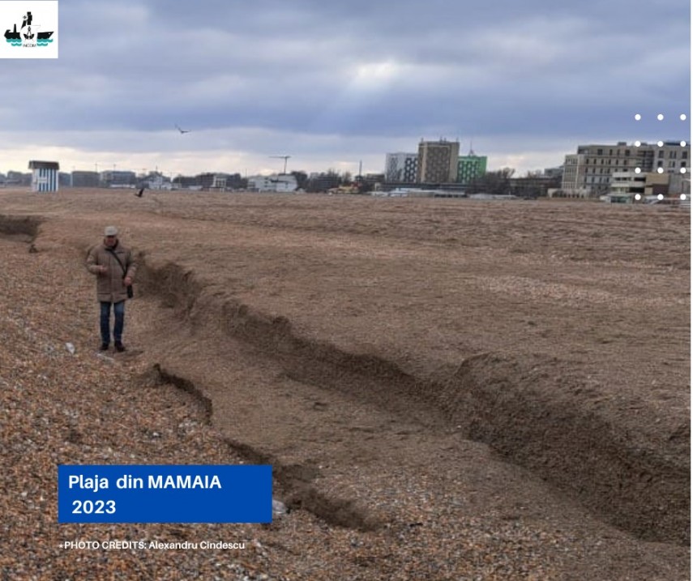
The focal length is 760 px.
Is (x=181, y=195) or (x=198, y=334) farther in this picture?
(x=181, y=195)

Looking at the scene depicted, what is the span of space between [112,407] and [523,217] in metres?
26.8

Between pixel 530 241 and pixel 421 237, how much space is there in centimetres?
337

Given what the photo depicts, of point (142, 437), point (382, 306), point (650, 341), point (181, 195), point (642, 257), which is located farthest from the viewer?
point (181, 195)

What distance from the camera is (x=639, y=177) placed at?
19.7m

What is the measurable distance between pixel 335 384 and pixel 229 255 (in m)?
8.02

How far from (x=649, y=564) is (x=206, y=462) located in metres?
3.81

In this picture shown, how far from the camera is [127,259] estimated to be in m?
10.7

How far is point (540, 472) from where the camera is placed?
6332 millimetres

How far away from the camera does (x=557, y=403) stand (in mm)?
6609

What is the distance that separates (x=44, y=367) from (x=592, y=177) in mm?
50259

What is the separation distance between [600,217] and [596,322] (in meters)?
24.4

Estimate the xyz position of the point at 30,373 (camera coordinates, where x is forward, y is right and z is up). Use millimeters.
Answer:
(8234, -3428, -897)

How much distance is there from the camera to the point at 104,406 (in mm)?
8016

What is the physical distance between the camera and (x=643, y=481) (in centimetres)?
565

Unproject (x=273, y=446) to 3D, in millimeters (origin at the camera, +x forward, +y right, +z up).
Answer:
(7086, -681, -1452)

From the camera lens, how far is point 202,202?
5066cm

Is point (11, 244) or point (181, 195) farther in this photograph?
point (181, 195)

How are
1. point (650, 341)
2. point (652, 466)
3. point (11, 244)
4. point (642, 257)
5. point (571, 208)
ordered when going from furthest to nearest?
point (571, 208) → point (11, 244) → point (642, 257) → point (650, 341) → point (652, 466)

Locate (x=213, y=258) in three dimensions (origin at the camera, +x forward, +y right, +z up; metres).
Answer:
(15.64, -2.74, 0.67)

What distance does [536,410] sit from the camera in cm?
671

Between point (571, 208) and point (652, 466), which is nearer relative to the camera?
point (652, 466)

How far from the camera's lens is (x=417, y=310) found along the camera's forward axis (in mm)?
10320
